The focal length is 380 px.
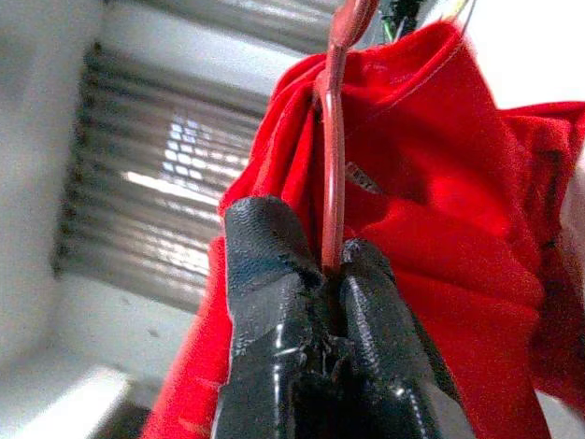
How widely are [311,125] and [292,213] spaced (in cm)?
4.3

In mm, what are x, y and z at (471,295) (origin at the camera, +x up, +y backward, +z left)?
(-25, -124, -60)

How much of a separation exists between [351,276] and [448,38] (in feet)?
0.343

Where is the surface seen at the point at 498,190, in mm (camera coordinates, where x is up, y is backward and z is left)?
(12, -155, -86)

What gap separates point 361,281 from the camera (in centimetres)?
7.3

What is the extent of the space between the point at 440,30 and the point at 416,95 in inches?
1.06

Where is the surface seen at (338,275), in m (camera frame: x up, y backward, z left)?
(-0.012, -0.080, -0.010)

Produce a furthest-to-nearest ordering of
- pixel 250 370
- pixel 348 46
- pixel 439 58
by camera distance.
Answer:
pixel 439 58, pixel 348 46, pixel 250 370

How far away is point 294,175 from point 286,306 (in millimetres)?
58

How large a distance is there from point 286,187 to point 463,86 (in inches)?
3.01

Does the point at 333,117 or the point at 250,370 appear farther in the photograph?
the point at 333,117

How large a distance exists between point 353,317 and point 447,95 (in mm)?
101

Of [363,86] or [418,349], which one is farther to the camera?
[363,86]

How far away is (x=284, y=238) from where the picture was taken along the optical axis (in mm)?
78

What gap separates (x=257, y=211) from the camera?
8.0cm

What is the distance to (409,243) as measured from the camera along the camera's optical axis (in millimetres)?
124

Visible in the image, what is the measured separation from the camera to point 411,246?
4.86 inches

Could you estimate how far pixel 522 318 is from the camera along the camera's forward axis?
0.134m

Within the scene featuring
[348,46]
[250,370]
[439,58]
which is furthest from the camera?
[439,58]

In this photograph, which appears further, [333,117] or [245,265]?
[333,117]

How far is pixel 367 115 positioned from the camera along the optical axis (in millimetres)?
134

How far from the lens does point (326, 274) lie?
0.082 m

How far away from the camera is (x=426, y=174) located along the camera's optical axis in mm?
147
